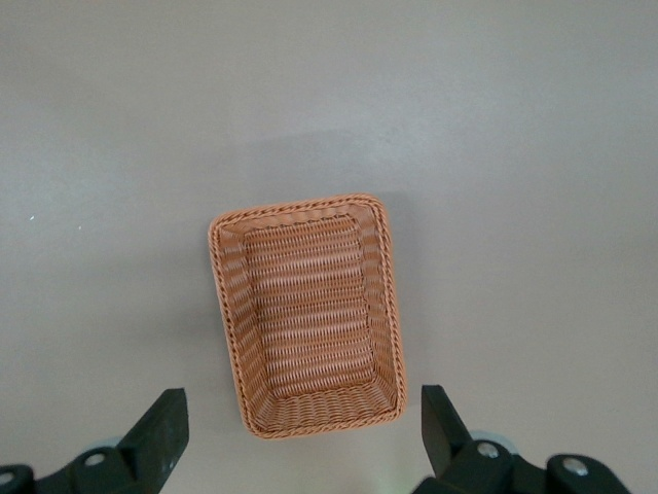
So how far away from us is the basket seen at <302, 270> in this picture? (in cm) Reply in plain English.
60.1 centimetres from the camera.
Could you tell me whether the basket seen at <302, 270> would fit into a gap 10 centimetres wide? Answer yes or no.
no
